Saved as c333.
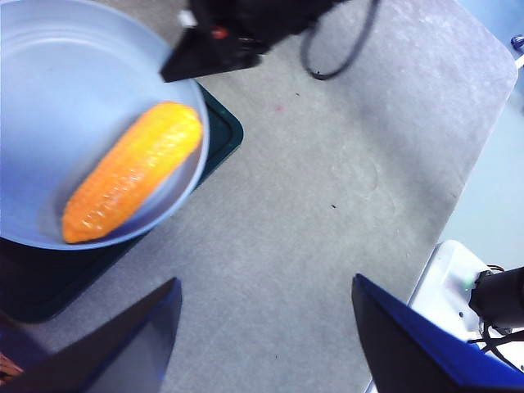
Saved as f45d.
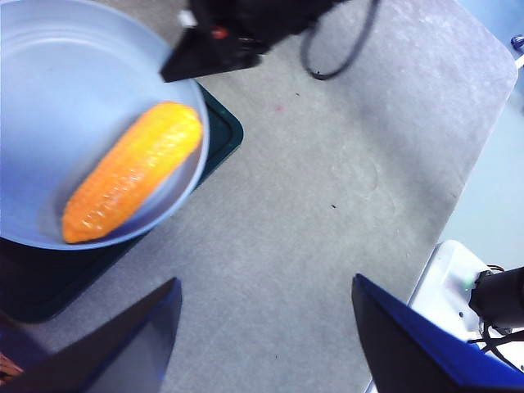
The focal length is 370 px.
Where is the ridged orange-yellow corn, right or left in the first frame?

Left.

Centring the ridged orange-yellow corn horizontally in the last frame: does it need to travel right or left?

Right.

